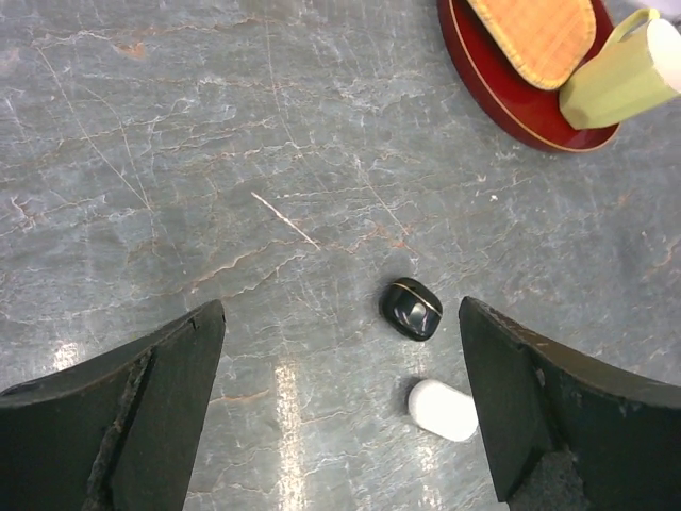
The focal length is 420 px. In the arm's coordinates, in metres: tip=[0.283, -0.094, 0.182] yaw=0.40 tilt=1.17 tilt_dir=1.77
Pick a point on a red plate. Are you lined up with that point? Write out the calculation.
Red plate: pixel (524, 109)
Where the gripper would land, going straight down: (244, 335)
Offset right in the picture ≈ 0.304 m
Offset up in the picture ≈ 0.261 m
Picture right, in the arm's axes = (cos(yaw), sin(yaw)) = (cos(0.40), sin(0.40)) = (0.921, 0.389)
Picture up, in the arm's axes = (-sin(yaw), cos(yaw)) = (-0.389, 0.921)
Move = offset right × picture right + offset up × picture up = 0.304 × (0.921, 0.389) + 0.261 × (-0.389, 0.921) = (0.178, 0.359) m
New position = tip + move = (0.283, -0.094) + (0.178, 0.359) = (0.461, 0.265) m
Distance to move = √(0.178² + 0.359²) = 0.401 m
Lined up (within 0.02 m)? 0.401 ≥ 0.02, so no
